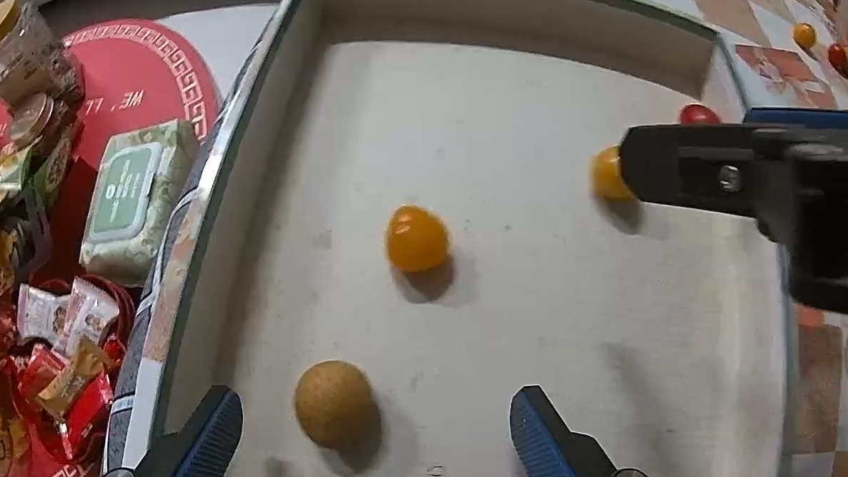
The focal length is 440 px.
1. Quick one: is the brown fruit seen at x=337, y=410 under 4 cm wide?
Yes.
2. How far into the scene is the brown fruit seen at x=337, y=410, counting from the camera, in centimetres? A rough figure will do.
12 cm.
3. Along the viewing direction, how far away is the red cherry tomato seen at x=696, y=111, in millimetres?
147 mm.
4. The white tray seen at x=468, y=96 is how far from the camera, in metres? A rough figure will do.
0.18 m.
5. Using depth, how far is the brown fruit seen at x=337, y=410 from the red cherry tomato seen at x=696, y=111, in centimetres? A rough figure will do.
19 cm.
